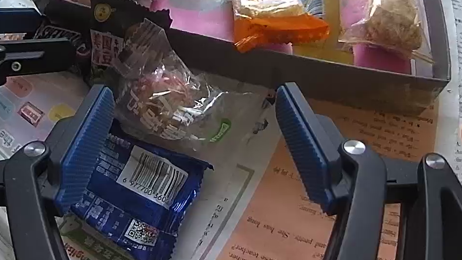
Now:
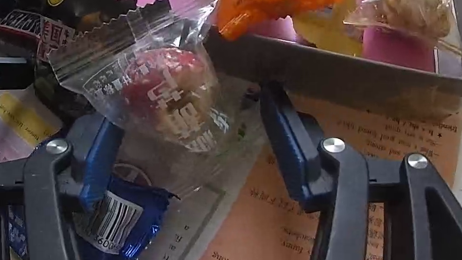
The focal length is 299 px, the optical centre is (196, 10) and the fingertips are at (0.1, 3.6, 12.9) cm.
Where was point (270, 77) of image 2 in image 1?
[284, 83]
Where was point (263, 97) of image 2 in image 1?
[280, 100]
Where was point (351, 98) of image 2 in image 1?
[346, 98]
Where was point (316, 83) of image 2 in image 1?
[319, 87]
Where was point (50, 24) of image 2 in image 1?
[101, 36]
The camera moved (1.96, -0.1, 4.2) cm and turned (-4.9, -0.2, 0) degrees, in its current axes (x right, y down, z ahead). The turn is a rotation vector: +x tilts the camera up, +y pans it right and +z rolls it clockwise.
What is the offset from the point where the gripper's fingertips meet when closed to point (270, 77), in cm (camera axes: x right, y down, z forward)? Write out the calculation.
Match in image 1: (284, 83)
Lens distortion: too large to triangulate
Depth ≈ 12.4 cm
Right of the camera ≈ 3.2 cm
Down from the camera ≈ 2.9 cm
From the fingertips = (right, down, depth) - fingertips = (3.2, 2.9, 12.4) - (0.1, 3.6, 12.9) = (3.1, -0.7, -0.5) cm
Between the fingers? maybe
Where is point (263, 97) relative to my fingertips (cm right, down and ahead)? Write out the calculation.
Match in image 1: (280, 100)
Lens distortion: too large to triangulate
Depth ≈ 11.2 cm
Right of the camera ≈ 2.6 cm
Down from the camera ≈ 3.4 cm
From the fingertips = (right, down, depth) - fingertips = (2.6, 3.4, 11.2) - (0.1, 3.6, 12.9) = (2.5, -0.2, -1.7) cm
Between the fingers? maybe
